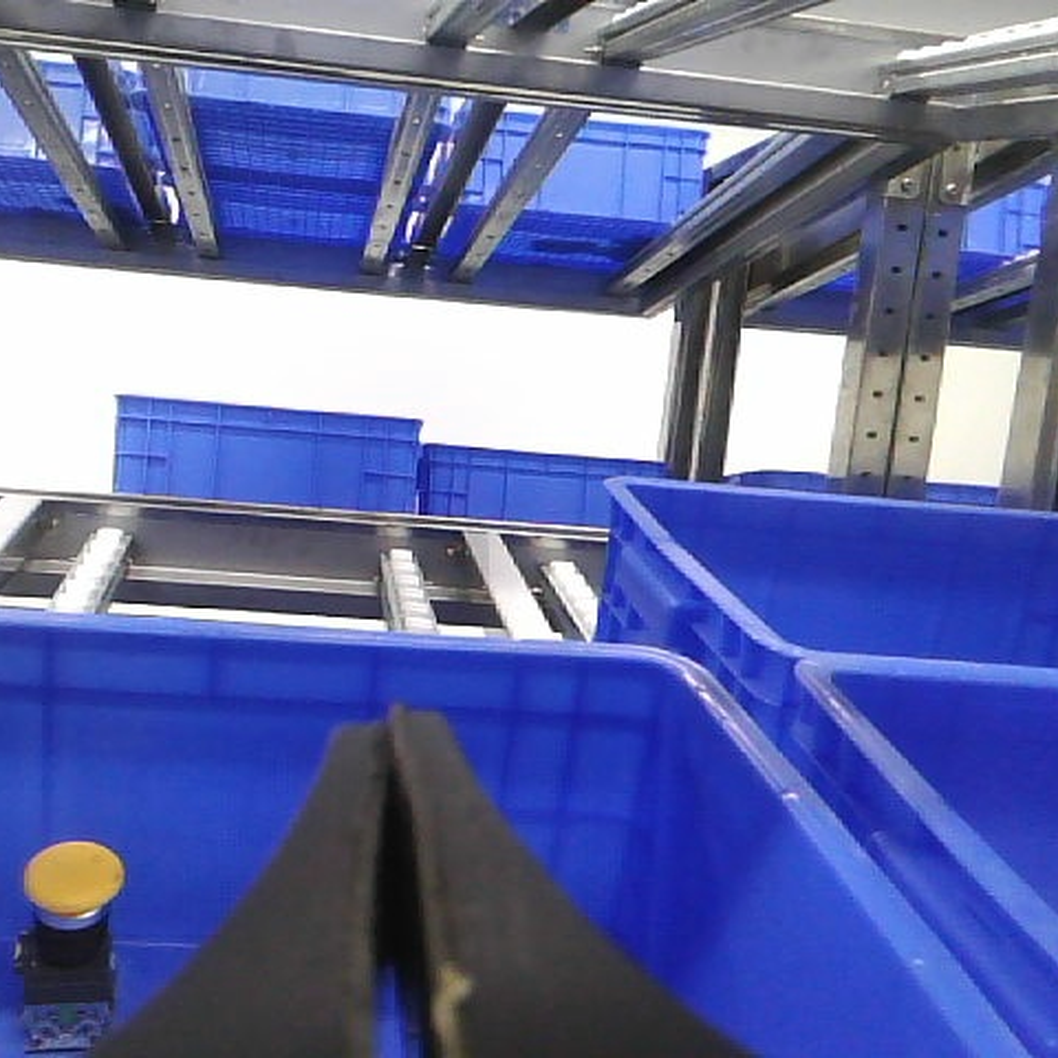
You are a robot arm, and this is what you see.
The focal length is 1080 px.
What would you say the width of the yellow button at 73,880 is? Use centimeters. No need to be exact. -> 4
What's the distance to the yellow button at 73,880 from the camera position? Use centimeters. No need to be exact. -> 41
